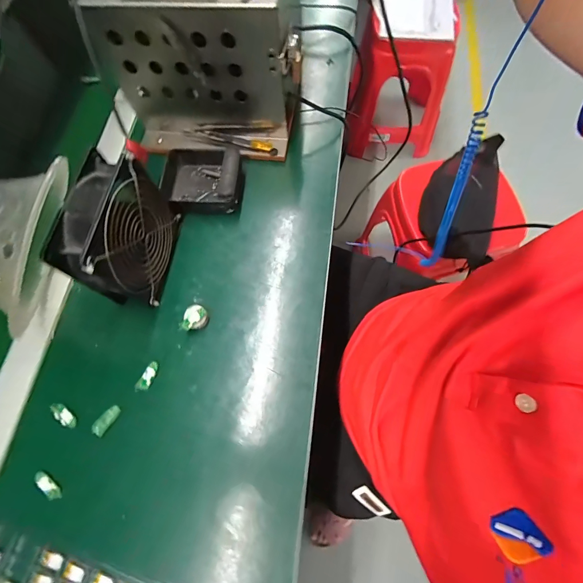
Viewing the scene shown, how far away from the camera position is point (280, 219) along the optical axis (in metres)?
0.40

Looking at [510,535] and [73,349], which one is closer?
[510,535]

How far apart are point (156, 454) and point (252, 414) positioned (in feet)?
0.33

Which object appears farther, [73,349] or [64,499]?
[73,349]

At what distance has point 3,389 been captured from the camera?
1.123 feet

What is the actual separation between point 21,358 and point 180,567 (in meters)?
0.27

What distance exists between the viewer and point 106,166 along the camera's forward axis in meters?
0.30

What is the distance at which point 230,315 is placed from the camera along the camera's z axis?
14.05 inches

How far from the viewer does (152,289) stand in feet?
1.16

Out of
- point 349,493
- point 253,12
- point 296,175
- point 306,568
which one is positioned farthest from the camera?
point 306,568

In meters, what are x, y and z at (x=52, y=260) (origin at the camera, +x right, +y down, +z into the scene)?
(-0.202, -0.026, 0.270)

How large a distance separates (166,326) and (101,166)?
0.17 meters

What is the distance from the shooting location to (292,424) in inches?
12.50

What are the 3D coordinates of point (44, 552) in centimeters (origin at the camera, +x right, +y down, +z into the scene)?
(-22.1, 23.4, 28.5)

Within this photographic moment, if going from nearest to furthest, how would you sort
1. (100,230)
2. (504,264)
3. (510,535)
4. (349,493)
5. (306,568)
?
1. (510,535)
2. (504,264)
3. (100,230)
4. (349,493)
5. (306,568)

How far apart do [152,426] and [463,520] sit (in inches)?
11.03

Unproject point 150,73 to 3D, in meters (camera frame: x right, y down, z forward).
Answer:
(-0.161, -0.250, 0.365)

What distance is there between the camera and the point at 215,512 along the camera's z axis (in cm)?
29.5

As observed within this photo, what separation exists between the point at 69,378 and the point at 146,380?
0.09 metres

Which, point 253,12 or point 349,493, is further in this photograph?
point 349,493

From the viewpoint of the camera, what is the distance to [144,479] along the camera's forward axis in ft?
1.00

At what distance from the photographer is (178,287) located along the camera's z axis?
0.37 metres

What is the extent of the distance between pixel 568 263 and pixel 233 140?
1.253 feet
